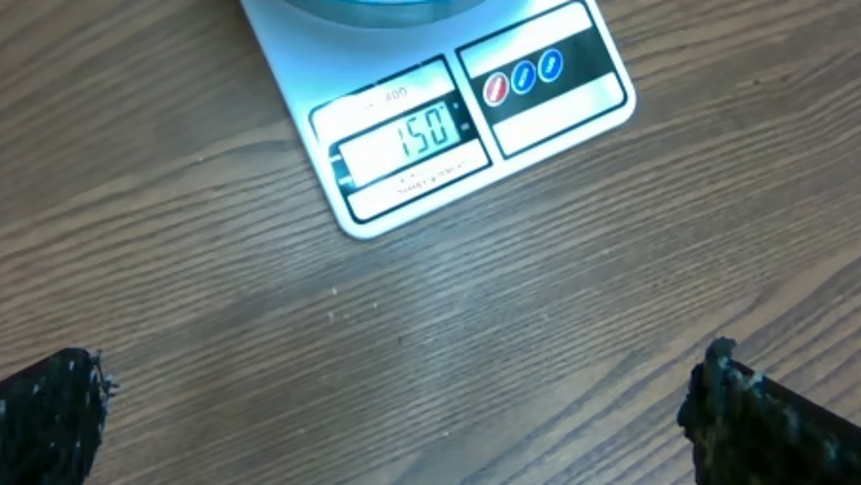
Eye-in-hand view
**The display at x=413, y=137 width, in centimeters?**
~2.1 cm

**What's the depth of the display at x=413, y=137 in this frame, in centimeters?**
~27.9 cm

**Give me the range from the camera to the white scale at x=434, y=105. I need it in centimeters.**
~28.1 cm

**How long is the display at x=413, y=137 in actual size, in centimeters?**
~5.2 cm

